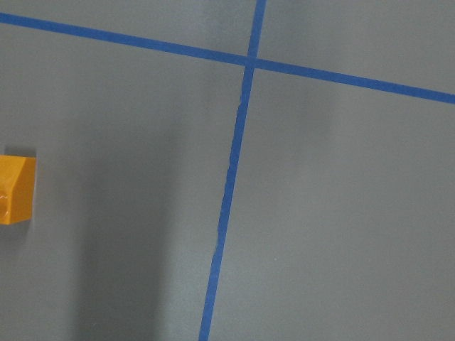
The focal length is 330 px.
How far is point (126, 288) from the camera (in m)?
0.342
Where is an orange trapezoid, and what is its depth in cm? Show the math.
Location: (15, 190)
Edges: (18, 156), (18, 222)
Apparent size = 222 - 156 = 66 px
Real size ~ 6.3 cm
Depth = focal length * real size / apparent size = 330 * 6.3 / 66 = 31.5 cm
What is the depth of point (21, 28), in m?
0.333
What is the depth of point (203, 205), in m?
0.345
